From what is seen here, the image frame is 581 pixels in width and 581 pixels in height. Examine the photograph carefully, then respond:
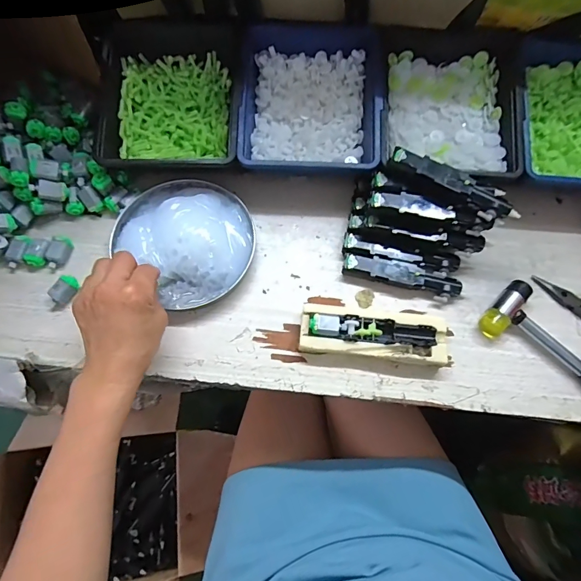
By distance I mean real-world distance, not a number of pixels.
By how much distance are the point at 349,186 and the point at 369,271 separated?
0.351 ft

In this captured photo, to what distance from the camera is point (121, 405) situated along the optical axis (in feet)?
0.983

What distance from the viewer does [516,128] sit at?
1.315 ft

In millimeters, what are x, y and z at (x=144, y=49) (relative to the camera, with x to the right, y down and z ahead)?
(-164, -272, 438)

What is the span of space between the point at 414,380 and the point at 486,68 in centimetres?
35.2

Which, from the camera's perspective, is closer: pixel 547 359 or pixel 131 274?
pixel 131 274

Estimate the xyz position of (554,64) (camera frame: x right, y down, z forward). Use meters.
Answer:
(0.295, -0.253, 0.434)

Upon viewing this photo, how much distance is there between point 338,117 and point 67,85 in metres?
0.333

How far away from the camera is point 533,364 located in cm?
38.4

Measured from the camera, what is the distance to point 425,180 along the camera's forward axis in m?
0.368

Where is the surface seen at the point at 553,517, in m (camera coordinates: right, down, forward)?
(0.479, 0.414, 0.708)

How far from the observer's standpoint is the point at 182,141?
442 mm

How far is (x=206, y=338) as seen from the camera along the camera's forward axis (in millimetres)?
388

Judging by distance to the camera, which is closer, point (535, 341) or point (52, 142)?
point (535, 341)

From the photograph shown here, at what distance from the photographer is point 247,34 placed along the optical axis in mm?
422

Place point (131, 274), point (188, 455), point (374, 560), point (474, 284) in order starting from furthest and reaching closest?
point (188, 455), point (474, 284), point (374, 560), point (131, 274)

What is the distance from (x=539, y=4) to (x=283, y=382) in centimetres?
44.8

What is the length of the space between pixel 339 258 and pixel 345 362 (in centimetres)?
11.0

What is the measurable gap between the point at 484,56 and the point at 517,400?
0.368 meters

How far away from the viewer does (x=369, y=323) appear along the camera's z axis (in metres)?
0.372

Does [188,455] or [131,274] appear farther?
[188,455]

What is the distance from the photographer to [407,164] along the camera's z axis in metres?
0.368

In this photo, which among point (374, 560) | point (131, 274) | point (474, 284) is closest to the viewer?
point (131, 274)
